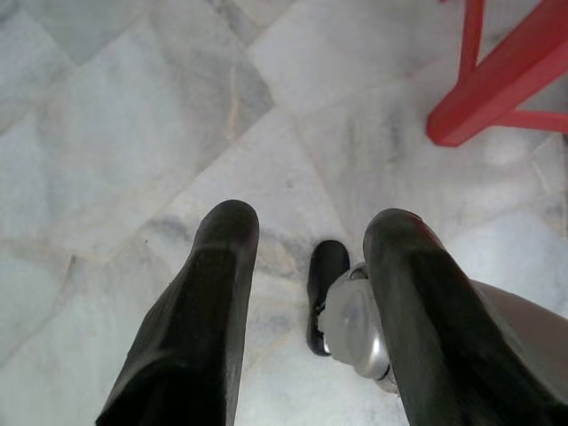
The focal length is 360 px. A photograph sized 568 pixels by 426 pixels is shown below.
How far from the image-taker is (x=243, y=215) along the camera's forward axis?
99mm

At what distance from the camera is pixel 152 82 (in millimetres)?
700

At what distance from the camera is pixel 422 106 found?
0.68 meters

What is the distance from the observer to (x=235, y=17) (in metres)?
0.71

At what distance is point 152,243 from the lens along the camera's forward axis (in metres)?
0.66

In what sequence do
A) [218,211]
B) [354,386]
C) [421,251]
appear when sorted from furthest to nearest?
[354,386], [218,211], [421,251]

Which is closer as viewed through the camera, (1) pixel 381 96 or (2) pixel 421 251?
(2) pixel 421 251

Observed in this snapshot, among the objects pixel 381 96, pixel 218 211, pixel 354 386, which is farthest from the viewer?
pixel 381 96

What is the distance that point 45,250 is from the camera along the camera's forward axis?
2.187 feet

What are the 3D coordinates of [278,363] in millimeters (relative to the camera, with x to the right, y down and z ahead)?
(-13, 259, 626)

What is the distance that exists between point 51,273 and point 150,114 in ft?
1.14

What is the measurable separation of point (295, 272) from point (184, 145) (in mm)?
316

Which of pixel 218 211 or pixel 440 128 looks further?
pixel 440 128

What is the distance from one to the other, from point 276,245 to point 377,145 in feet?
0.86

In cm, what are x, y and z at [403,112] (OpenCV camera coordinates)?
(21.9, -18.9, 67.5)

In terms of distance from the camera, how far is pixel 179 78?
0.70m

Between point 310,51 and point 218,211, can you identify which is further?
point 310,51

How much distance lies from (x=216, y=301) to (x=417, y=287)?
1.50 inches

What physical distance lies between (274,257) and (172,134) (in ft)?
0.99

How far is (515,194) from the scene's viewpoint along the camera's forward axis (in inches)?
25.74

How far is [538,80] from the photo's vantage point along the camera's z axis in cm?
44.4

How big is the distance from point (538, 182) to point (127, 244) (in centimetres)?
76.0

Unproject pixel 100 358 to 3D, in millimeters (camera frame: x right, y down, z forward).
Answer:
(-329, 257, 641)
